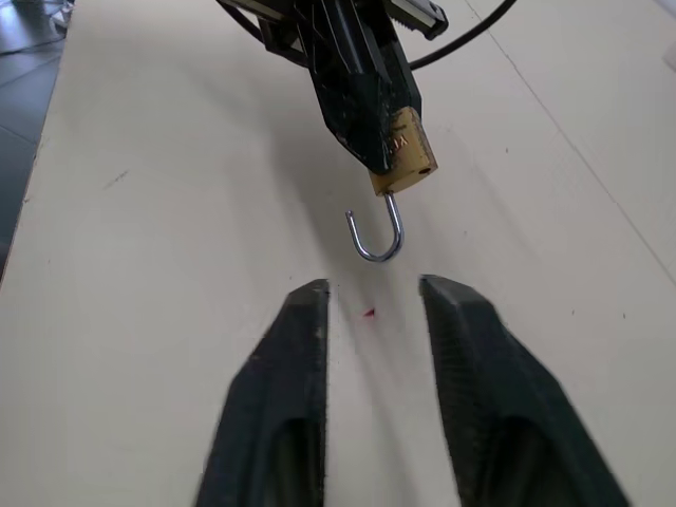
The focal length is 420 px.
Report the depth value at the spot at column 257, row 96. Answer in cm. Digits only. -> 28.6
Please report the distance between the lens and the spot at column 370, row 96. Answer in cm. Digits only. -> 14.2
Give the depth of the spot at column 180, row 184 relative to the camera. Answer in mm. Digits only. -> 233
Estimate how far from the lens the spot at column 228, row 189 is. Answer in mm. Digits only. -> 238
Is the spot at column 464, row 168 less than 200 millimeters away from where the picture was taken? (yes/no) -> No.
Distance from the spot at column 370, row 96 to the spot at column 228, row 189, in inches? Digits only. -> 4.8
